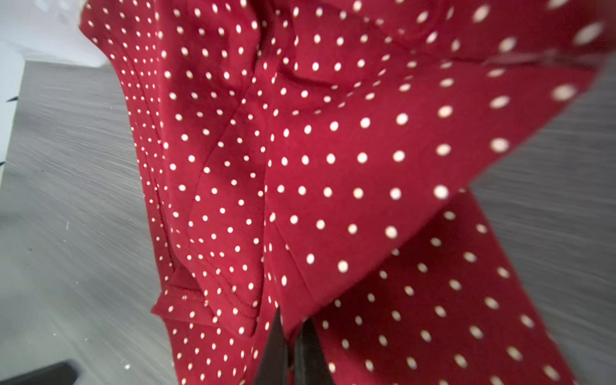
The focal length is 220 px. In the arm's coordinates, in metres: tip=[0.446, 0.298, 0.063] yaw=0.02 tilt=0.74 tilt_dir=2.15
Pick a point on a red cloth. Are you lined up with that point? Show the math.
Red cloth: pixel (319, 121)
Spot straight below the gripper: (322, 291)
Error right in the picture ~ 0.013 m
Error up in the picture ~ 0.085 m
Picture right, in the arm's axes = (cos(yaw), sin(yaw)) = (cos(0.02), sin(0.02)) = (1.000, 0.020)
Picture up, in the arm's axes = (-sin(yaw), cos(yaw)) = (-0.020, 1.000)
Move = error right * picture right + error up * picture up = 0.013 * (1.000, 0.020) + 0.085 * (-0.020, 1.000) = (0.011, 0.085) m
Goal = tip + move = (0.446, 0.298) + (0.011, 0.085) = (0.457, 0.383) m
Distance to move = sqrt(0.011**2 + 0.085**2) = 0.086 m
Lined up (within 0.02 m)? 0.086 >= 0.02, so no
